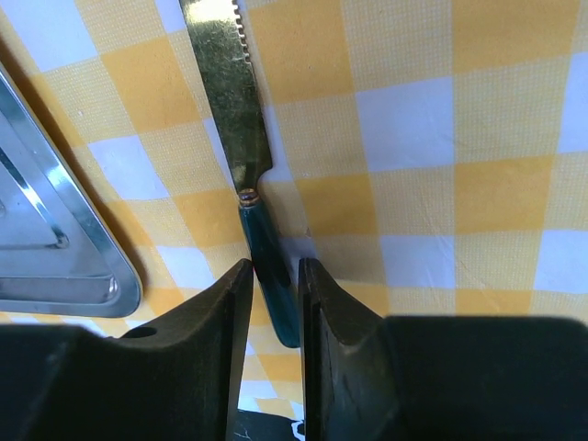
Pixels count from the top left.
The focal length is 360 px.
(1) Which is closest to the camera between point (x=507, y=18) and point (x=220, y=193)?
Solution: Point (x=507, y=18).
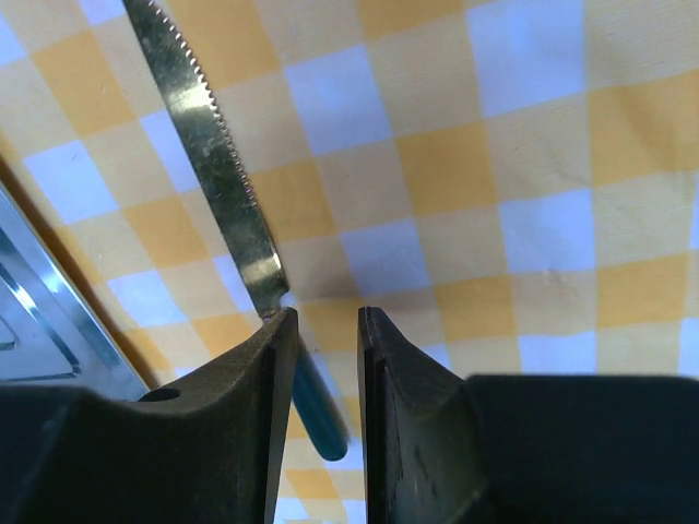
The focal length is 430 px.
(2) Which is closest to the camera between point (x=187, y=202) and point (x=338, y=365)?
Solution: Point (x=187, y=202).
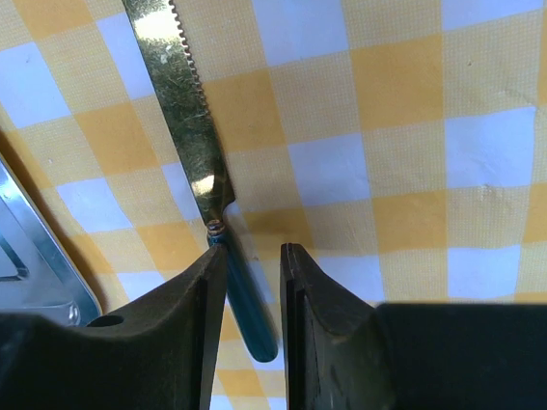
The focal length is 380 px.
(3) Which is closest to the camera between point (x=422, y=171) and point (x=312, y=282)?
Solution: Point (x=312, y=282).
